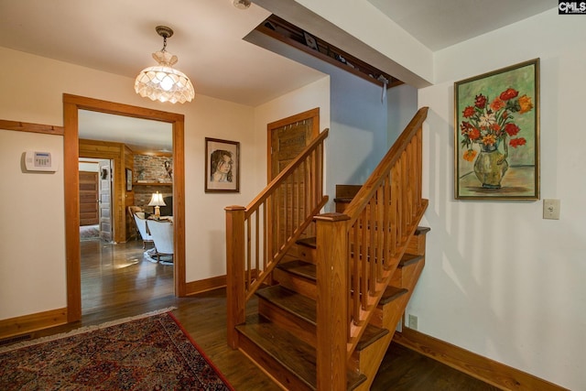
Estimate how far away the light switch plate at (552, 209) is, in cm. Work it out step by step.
Opposite edges: (551, 198), (551, 219)
Actual size ≈ 12.8 cm
Size in the image = 219 − 198 = 21 px
Focal length ≈ 270 px
Depth = focal length × actual size / size in the image = 270 × 12.8 / 21 = 164.6 cm
